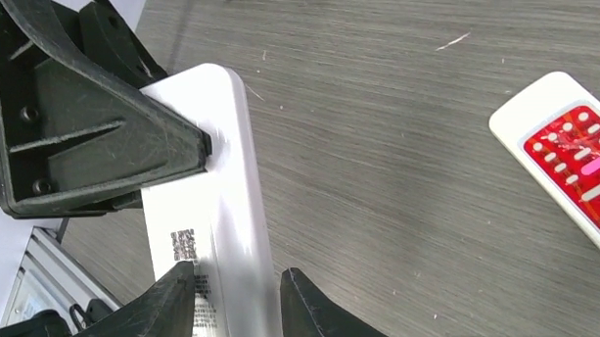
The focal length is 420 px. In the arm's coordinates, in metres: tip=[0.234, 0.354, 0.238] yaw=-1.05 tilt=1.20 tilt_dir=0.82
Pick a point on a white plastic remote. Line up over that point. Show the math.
White plastic remote: at (581, 153)
Going straight down, the gripper lands at: (237, 276)
Gap right in the picture ≈ 0.111 m
Gap up in the picture ≈ 0.086 m
Picture right, in the arm's axes = (cos(yaw), sin(yaw)) = (cos(-1.05), sin(-1.05)) = (0.498, -0.867)
Picture up, in the arm's axes = (-sin(yaw), cos(yaw)) = (0.867, 0.498)
Move = gap right × picture right + gap up × picture up = 0.111 × (0.498, -0.867) + 0.086 × (0.867, 0.498) = (0.130, -0.053) m
Goal = tip + move = (0.234, 0.354) + (0.130, -0.053) = (0.364, 0.301) m
Length of the move = √(0.130² + (-0.053)²) = 0.140 m
Already lined up (within 0.02 m)? 0.140 ≥ 0.02, so no
